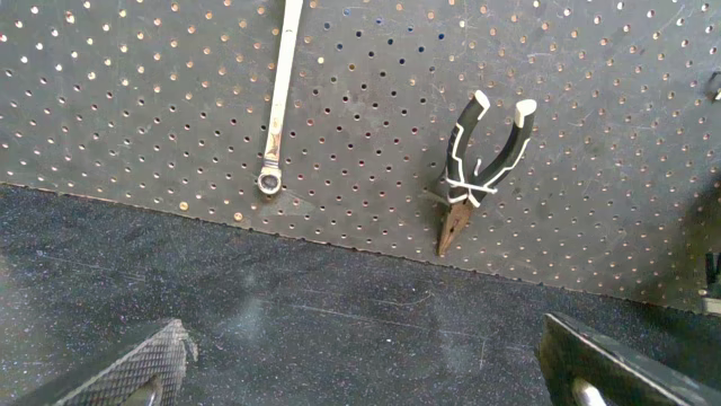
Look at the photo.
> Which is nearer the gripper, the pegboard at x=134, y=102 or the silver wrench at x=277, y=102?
The silver wrench
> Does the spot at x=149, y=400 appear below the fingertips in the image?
Yes
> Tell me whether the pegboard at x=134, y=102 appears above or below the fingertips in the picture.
Above
